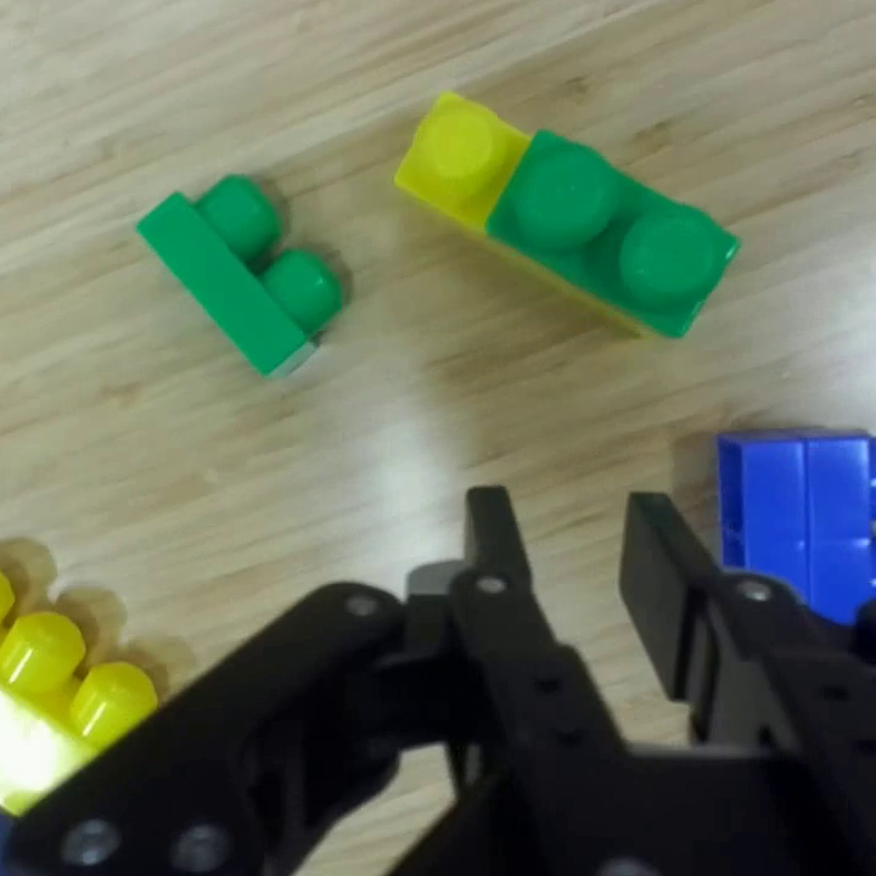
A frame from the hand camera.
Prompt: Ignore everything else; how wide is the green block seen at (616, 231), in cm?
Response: 3.2 centimetres wide.

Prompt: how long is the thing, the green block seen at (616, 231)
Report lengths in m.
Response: I'd guess 0.059 metres.

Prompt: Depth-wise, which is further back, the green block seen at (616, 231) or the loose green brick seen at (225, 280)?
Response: The farther one is the loose green brick.

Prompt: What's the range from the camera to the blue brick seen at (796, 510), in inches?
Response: Around 10.8 inches.

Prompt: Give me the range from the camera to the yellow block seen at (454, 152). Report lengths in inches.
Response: The yellow block seen at (454, 152) sits about 9.7 inches away.

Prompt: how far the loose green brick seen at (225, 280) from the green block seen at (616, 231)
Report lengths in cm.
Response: About 12.1 centimetres, straight-line.

